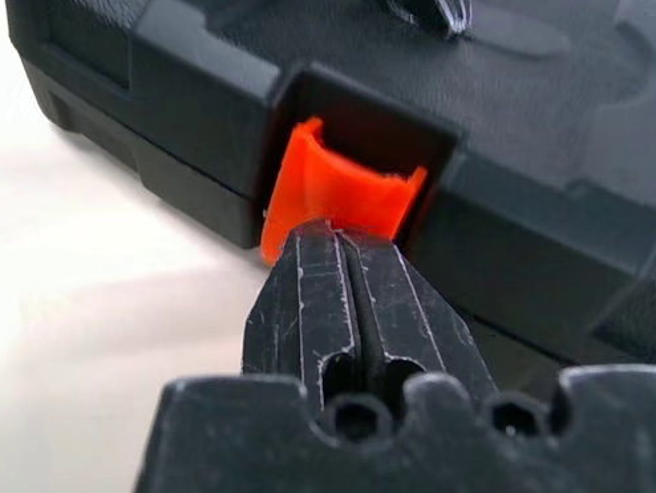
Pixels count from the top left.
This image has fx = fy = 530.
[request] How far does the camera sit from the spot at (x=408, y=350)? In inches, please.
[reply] Somewhere near 2.5 in.
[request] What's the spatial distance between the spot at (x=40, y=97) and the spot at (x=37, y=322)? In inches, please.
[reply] Just about 2.8 in.
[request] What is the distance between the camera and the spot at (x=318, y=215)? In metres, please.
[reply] 0.102 m from the camera.
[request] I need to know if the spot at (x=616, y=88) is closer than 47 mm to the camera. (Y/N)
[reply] N
